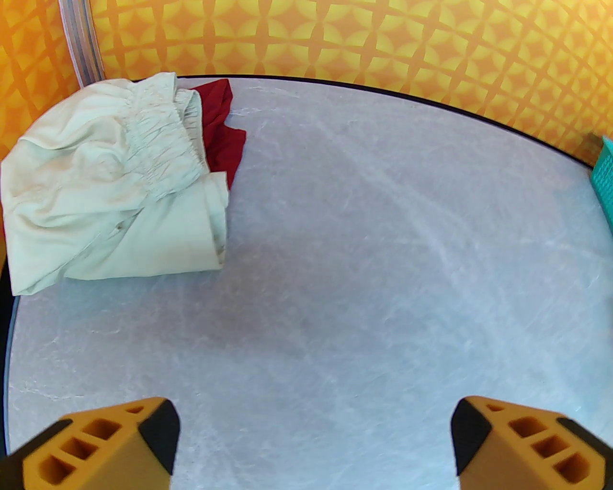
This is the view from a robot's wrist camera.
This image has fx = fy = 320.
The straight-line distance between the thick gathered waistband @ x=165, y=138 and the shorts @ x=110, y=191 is 6.6 centimetres.
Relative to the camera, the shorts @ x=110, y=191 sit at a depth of 21.7 centimetres.
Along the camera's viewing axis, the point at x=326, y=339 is 25.9 centimetres out.
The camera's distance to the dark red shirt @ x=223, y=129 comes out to 33.6 centimetres.
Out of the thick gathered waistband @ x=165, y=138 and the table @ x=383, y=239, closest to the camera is the thick gathered waistband.
